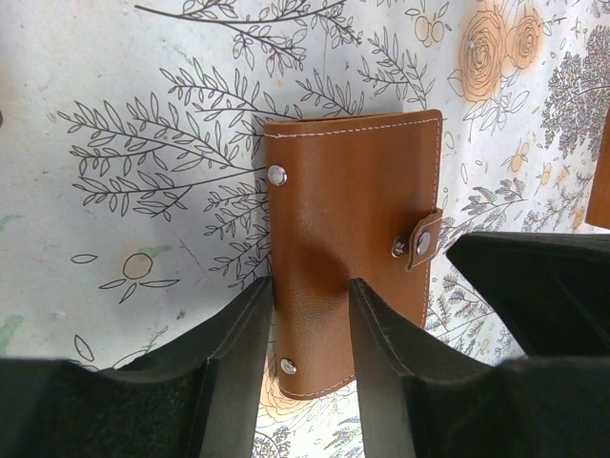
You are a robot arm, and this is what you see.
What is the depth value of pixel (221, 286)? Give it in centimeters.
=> Roughly 14.1 centimeters from the viewpoint.
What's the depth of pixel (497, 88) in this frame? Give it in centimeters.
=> Roughly 21.0 centimeters.
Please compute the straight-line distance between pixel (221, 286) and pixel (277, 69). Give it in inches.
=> Looks like 2.9 inches.
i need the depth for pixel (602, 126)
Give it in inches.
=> Approximately 12.3 inches.
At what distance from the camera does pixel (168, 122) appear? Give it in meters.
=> I'd say 0.116 meters.
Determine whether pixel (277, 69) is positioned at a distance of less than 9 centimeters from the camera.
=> no
